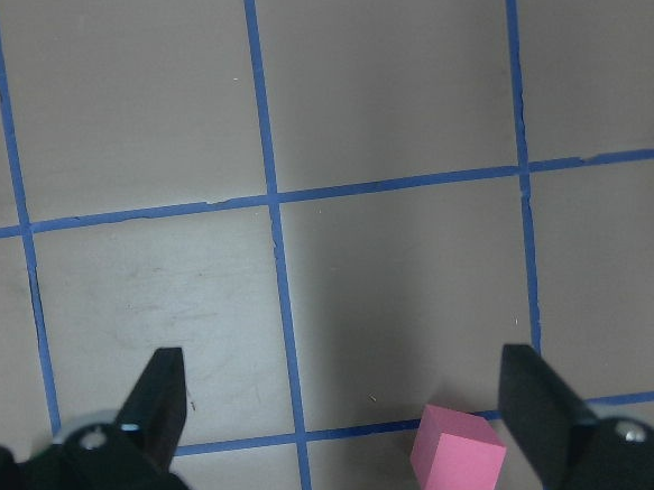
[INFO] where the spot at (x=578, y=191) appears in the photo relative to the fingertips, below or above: above
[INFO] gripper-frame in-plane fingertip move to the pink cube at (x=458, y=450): right 0.12 m / down 0.21 m
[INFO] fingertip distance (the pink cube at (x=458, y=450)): 0.35 m
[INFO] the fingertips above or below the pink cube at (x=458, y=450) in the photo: above
